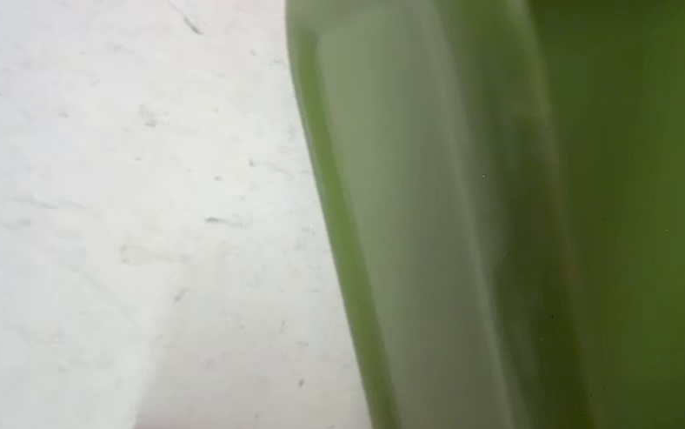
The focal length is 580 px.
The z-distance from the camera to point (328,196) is 4 in.
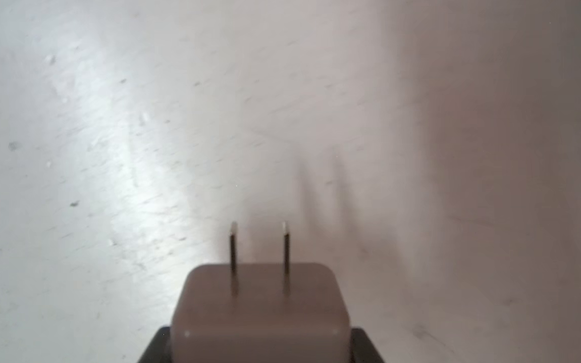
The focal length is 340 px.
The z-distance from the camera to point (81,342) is 5 in.
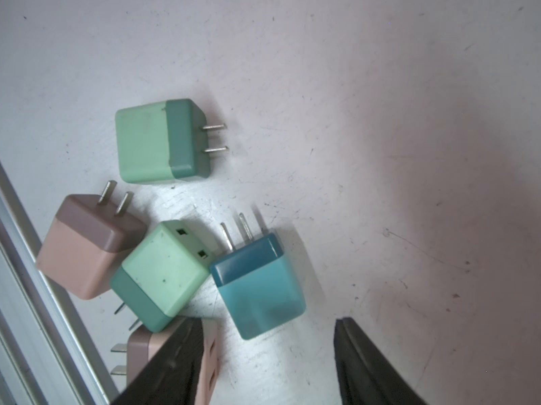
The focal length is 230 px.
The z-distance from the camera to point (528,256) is 5 in.
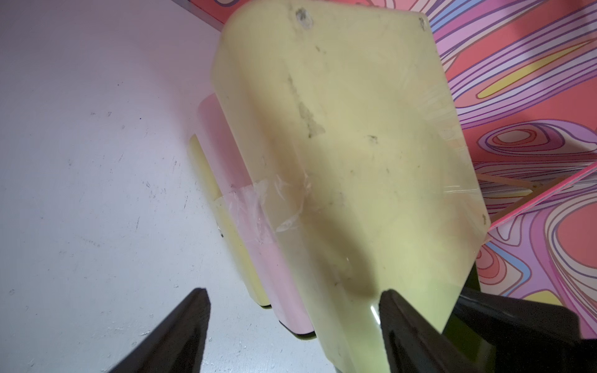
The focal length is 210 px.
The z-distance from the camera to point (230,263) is 11 in.
